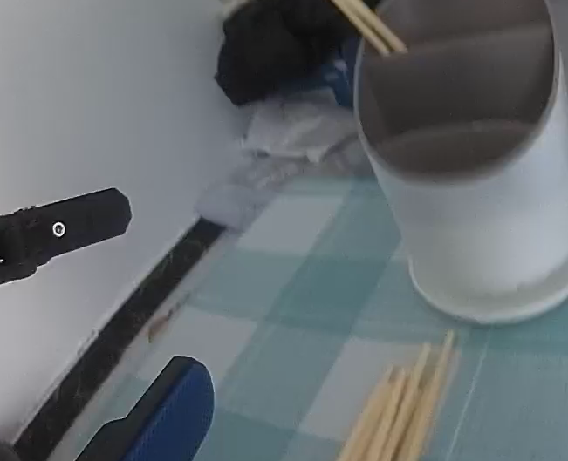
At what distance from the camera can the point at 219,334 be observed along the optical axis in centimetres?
37.7

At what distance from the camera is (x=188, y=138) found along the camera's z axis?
1.303 m

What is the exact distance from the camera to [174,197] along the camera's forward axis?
128.5 cm

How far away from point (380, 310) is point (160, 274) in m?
0.970

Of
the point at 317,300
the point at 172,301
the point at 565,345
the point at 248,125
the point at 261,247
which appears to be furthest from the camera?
the point at 248,125

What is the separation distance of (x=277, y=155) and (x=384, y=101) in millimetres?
1035

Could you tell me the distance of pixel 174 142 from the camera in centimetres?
127.2

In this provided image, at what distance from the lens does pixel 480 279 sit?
10.42 inches

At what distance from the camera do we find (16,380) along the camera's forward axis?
0.976 metres

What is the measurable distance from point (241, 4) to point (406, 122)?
3.492ft

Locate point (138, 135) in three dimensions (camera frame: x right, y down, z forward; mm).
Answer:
(-341, -209, 1192)

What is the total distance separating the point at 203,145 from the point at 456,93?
1.118 metres

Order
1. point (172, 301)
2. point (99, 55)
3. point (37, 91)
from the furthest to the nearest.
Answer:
point (172, 301), point (99, 55), point (37, 91)

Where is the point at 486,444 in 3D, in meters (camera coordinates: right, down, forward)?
(0.090, 0.103, 0.226)

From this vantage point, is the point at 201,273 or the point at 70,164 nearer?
the point at 70,164

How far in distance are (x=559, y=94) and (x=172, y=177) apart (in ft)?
3.711

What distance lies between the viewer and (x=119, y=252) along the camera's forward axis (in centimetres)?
117.3

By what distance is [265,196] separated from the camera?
1.195 meters

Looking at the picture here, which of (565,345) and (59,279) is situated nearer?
(565,345)

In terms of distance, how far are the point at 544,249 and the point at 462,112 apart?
86mm

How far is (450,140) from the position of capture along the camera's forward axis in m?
0.247

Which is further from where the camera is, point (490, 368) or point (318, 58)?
point (318, 58)

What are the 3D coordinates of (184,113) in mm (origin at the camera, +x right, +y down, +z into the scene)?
(-252, -278, 1287)
